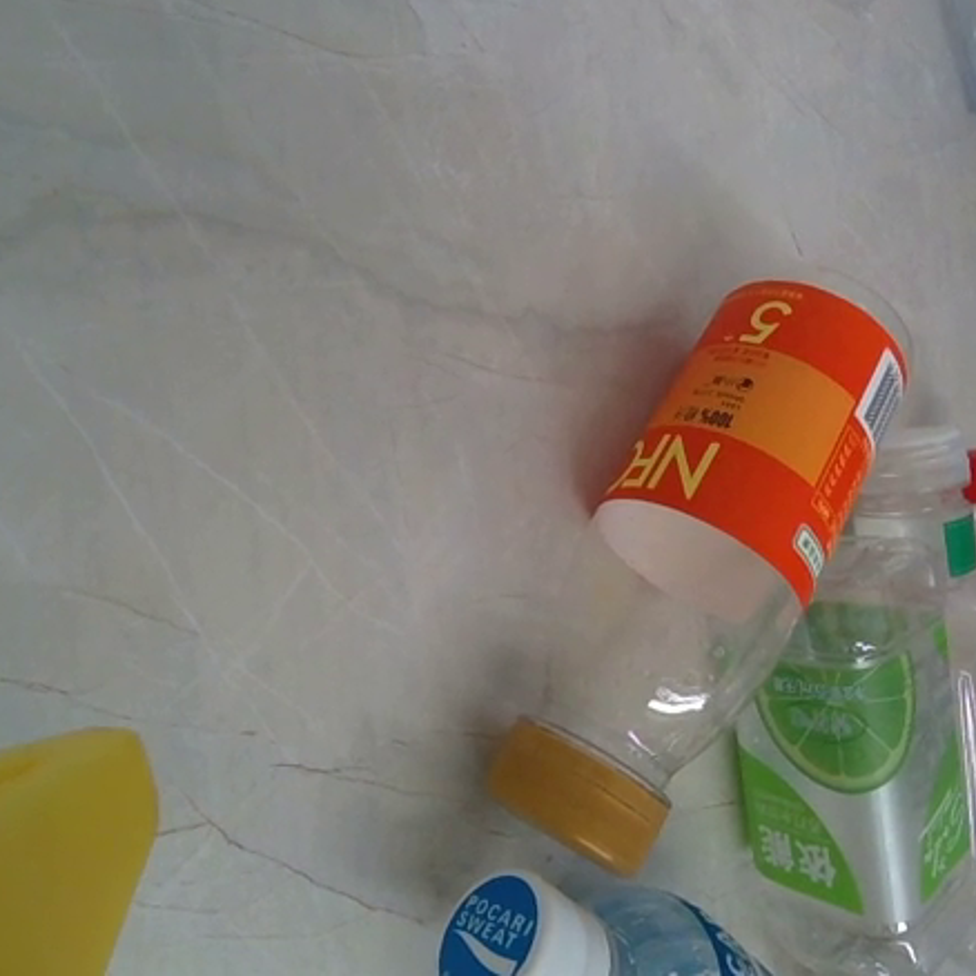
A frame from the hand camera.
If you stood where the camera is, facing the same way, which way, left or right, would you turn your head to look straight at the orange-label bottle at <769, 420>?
right
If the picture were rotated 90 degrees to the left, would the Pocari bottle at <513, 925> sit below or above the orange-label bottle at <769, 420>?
below
